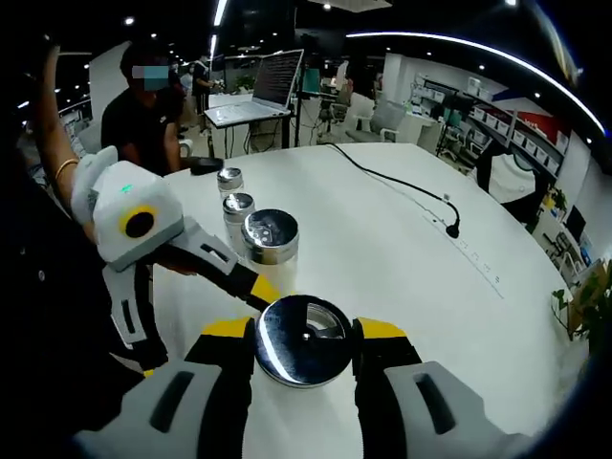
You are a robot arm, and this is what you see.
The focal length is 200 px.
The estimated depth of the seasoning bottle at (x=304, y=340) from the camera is 9.4 cm.
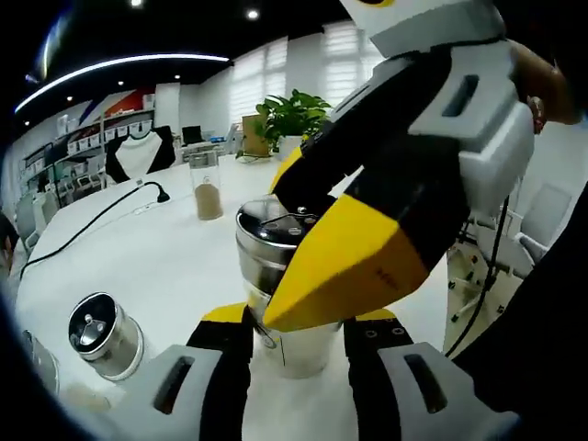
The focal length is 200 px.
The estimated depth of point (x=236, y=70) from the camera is 313.8 cm.
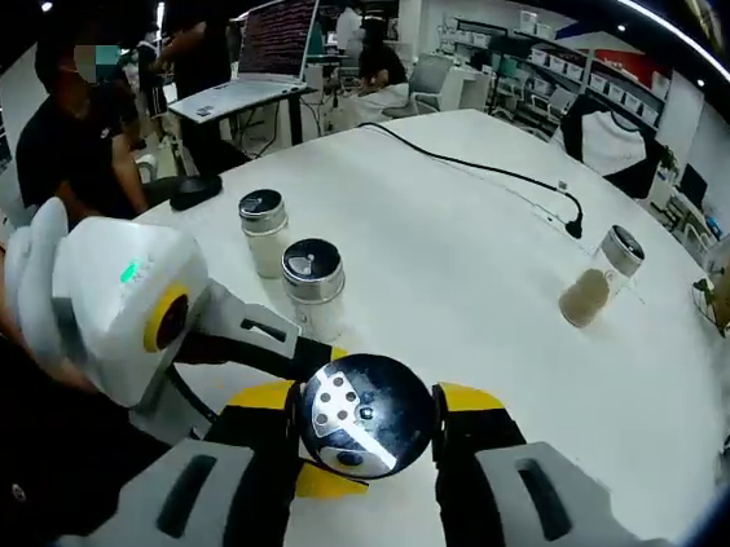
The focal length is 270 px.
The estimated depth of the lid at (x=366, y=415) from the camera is 9.9 cm.
